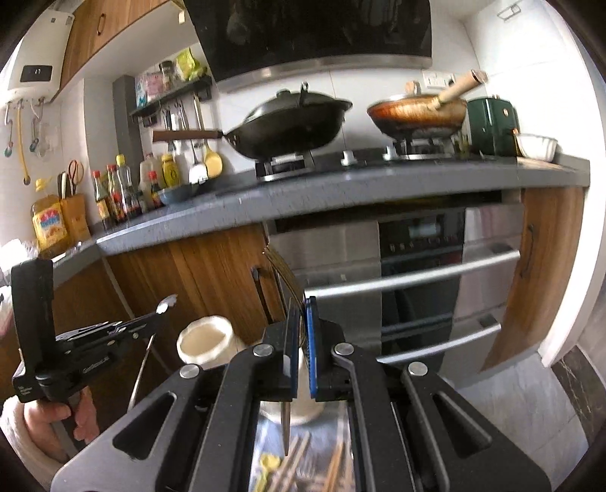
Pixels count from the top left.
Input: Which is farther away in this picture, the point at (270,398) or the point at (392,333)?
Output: the point at (392,333)
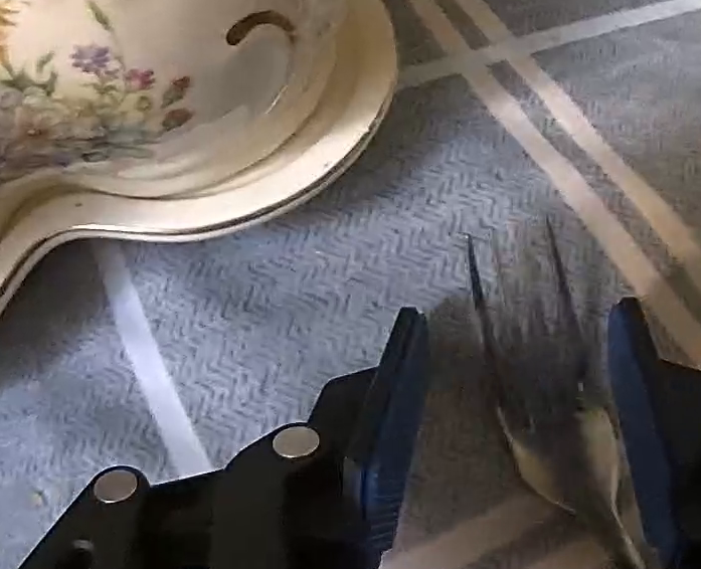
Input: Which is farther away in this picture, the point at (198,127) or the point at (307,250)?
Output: the point at (307,250)
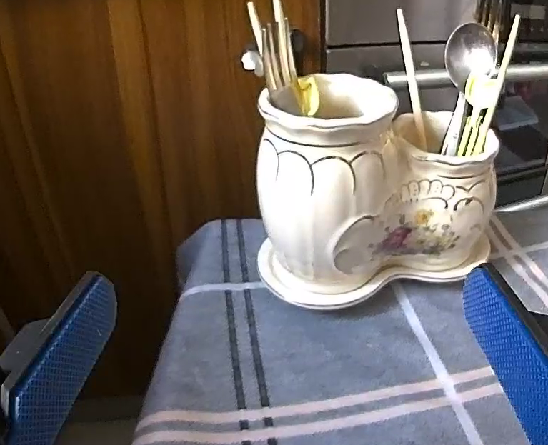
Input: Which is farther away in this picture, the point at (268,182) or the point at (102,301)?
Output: the point at (268,182)
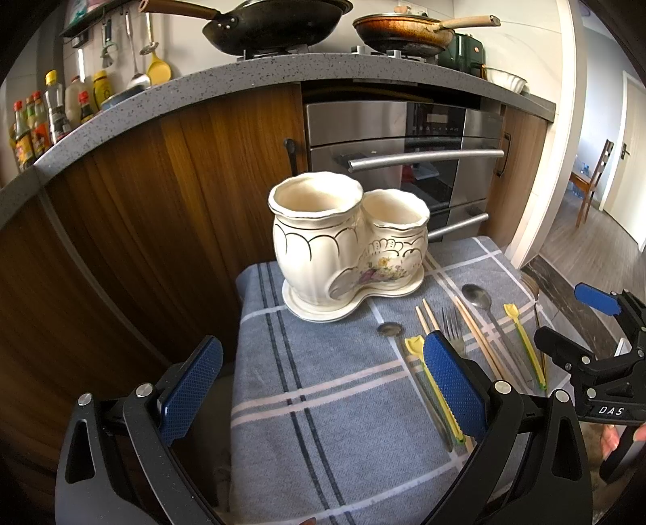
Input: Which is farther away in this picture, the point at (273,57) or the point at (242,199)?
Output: the point at (242,199)
